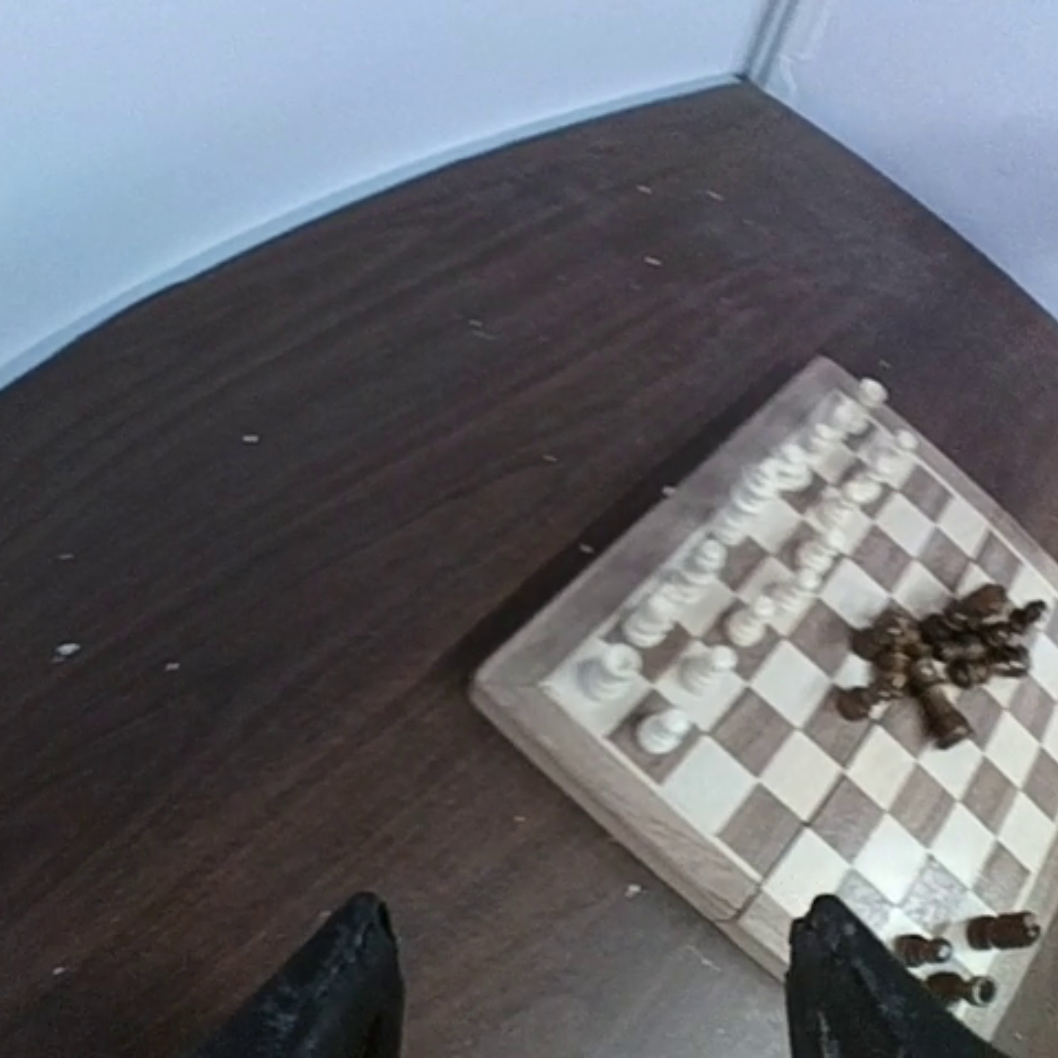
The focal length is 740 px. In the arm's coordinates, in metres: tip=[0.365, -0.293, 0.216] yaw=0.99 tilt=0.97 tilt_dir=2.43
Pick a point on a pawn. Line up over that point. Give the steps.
Pawn: pixel (704, 666)
Where the gripper would land: (498, 939)
Offset right in the image ≈ 0.074 m
Offset up in the image ≈ 0.106 m
Image right, in the arm's axes = (cos(yaw), sin(yaw)) = (cos(0.99), sin(0.99)) = (0.549, 0.836)
Image up, in the arm's axes = (-sin(yaw), cos(yaw)) = (-0.836, 0.549)
Move = offset right × image right + offset up × image up = 0.074 × (0.549, 0.836) + 0.106 × (-0.836, 0.549) = (-0.048, 0.120) m
Target = tip + move = (0.365, -0.293) + (-0.048, 0.120) = (0.317, -0.173) m
Distance to move = √((-0.048)² + 0.120²) = 0.129 m
Lined up before moving (within 0.02 m)? 0.129 ≥ 0.02, so no
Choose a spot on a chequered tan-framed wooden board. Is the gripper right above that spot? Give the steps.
Chequered tan-framed wooden board: pixel (785, 803)
Where the gripper would land: (498, 939)
Offset right in the image ≈ 0.115 m
Offset up in the image ≈ 0.054 m
Image right, in the arm's axes = (cos(yaw), sin(yaw)) = (cos(0.99), sin(0.99)) = (0.549, 0.836)
Image up, in the arm's axes = (-sin(yaw), cos(yaw)) = (-0.836, 0.549)
Move = offset right × image right + offset up × image up = 0.115 × (0.549, 0.836) + 0.054 × (-0.836, 0.549) = (0.018, 0.126) m
Target = tip + move = (0.365, -0.293) + (0.018, 0.126) = (0.383, -0.167) m
Distance to move = √(0.018² + 0.126²) = 0.127 m
Lined up (within 0.02 m)? 0.127 ≥ 0.02, so no
